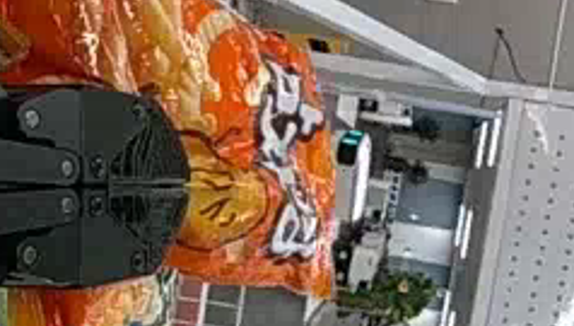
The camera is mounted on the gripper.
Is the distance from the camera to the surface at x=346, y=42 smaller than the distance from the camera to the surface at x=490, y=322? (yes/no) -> No.
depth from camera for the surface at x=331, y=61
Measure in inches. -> About 21.7 inches.
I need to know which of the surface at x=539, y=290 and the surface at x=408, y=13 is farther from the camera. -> The surface at x=408, y=13.
